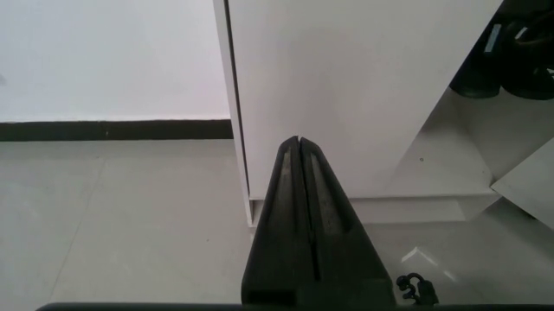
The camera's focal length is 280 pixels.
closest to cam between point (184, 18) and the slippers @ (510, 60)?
slippers @ (510, 60)
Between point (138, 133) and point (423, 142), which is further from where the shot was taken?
point (138, 133)
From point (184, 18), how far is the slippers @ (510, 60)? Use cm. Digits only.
47.4
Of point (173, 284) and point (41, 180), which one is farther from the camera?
point (41, 180)
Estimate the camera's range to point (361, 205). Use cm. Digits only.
59.1
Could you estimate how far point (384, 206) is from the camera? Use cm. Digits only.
59.5
